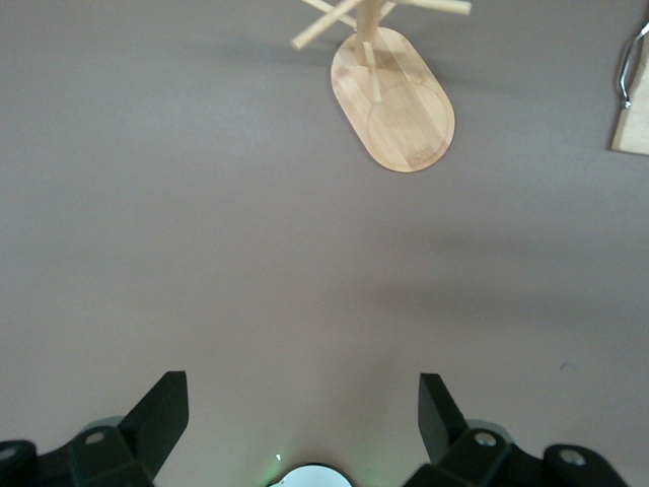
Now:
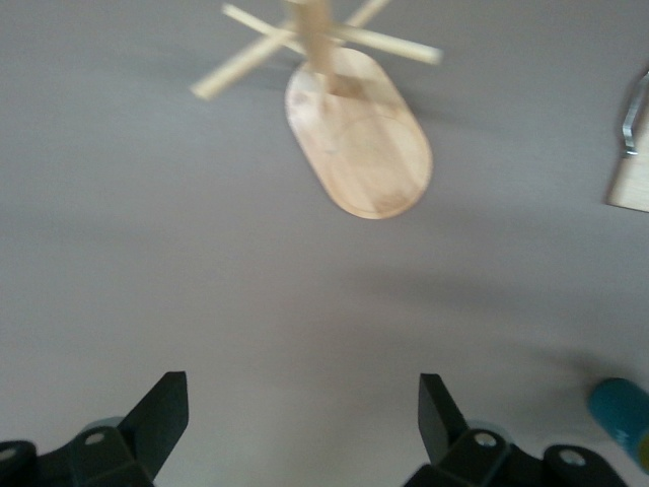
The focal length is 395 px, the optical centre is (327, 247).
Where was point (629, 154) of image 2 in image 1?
[626, 105]
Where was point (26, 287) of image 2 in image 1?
[109, 247]
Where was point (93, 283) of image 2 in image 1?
[166, 241]
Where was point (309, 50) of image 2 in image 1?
[363, 19]
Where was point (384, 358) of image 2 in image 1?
[420, 297]
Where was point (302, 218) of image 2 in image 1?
[345, 175]
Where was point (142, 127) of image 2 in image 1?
[208, 103]
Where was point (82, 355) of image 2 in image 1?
[156, 306]
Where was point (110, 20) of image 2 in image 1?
[182, 15]
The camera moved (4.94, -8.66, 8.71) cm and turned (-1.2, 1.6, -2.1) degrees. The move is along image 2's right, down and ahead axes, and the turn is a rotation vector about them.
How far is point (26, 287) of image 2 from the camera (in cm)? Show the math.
In image 1: (109, 247)
Lens distortion: small
With the camera's turn undone = (109, 247) rotated by (1.2, -1.6, 2.1) degrees = (95, 230)
Shift in x = 95 - 26 = 69 px
Pixels from centre = 95 - 327 = -232 px
Depth = (focal length · move right - pixels from centre · move ahead) / shift = (395 · 4.94 - (-232) · 8.71) / 69 = (1951.3 - (-2020.72)) / 69 = 3972.02 / 69 = 57.6 cm
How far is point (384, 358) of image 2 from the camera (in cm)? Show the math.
In image 1: (420, 297)
Lens distortion: small
With the camera's turn undone = (420, 297) rotated by (1.2, -1.6, 2.1) degrees = (406, 291)
Shift in y = 291 - 358 = -67 px
Pixels from centre = 291 - 247 = 44 px
Depth = (focal length · move down - pixels from centre · move ahead) / shift = (395 · (-8.66) - 44 · 8.71) / (-67) = (-3420.7 - 383.24) / (-67) = -3803.94 / (-67) = 56.8 cm
